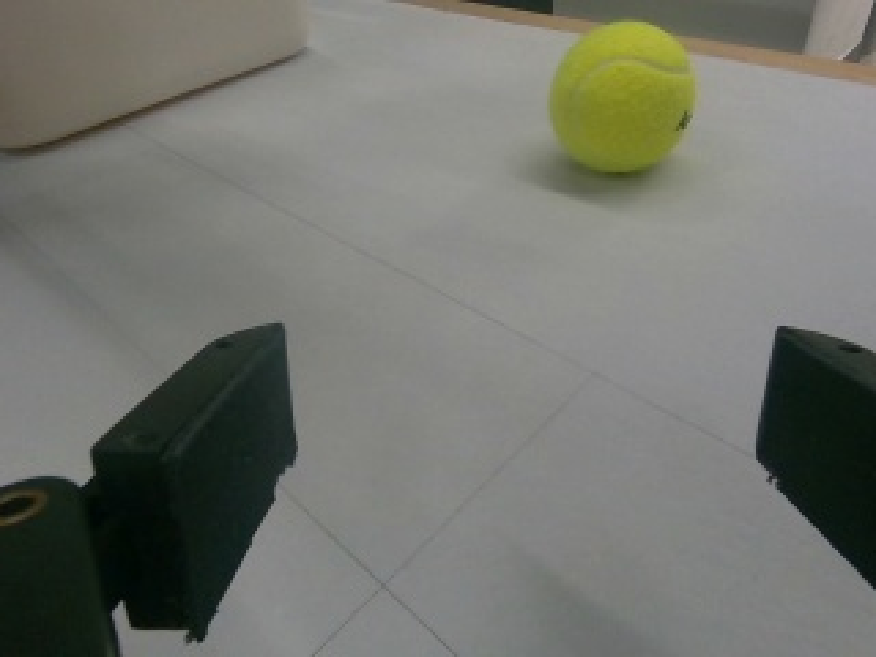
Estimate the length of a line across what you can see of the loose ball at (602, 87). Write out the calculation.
True size ≈ 6.2 cm
Endpoints: (558, 65), (683, 128)
Size in pixels = √((683 - 558)² + (128 - 65)²) = 140 px
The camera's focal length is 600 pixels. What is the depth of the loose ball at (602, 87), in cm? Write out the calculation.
Distance = focal length × true size / size in pixels = 600 × 6.2 / 140 = 26.6 cm
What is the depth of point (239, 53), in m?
0.42
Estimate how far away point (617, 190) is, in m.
0.28
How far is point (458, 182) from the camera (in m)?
0.30
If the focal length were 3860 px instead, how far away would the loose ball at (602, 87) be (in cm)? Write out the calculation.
Distance = focal length × true size / size in pixels = 3860 × 6.2 / 140 = 170.9 cm
